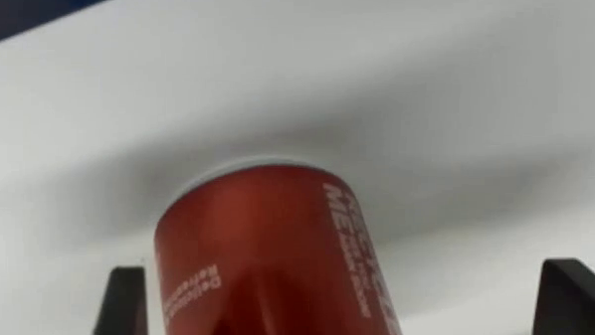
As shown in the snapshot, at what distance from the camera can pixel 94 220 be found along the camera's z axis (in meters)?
0.184

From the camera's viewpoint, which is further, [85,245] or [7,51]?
[85,245]

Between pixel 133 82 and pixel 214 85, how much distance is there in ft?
0.058

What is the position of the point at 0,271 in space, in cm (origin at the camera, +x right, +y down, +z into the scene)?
(-8.2, 2.9, 19.1)

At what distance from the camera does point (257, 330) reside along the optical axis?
0.151 meters

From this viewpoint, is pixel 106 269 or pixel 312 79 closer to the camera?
pixel 312 79

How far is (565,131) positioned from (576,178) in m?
0.025

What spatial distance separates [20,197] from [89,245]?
27 millimetres

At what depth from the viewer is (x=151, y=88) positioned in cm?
15.4

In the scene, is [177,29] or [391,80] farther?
[391,80]

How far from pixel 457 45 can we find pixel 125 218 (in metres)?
0.091

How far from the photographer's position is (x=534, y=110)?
19.1 centimetres

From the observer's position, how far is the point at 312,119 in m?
0.174

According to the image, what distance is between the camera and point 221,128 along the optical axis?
0.555 ft

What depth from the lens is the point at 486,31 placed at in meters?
0.165

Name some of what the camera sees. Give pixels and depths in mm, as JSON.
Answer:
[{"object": "red can", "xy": [268, 255], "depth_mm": 162}]

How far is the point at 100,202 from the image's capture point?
179mm

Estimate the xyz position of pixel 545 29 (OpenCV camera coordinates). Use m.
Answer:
(0.053, -0.030, 0.169)
